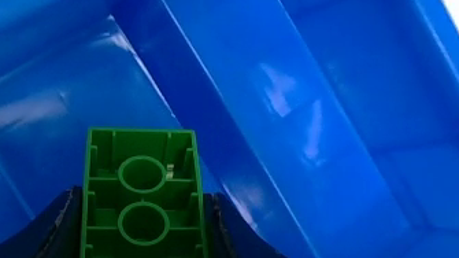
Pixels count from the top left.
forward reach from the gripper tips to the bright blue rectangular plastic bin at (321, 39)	5.0 inches
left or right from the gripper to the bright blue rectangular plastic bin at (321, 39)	right
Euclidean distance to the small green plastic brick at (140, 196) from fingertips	0.4 inches
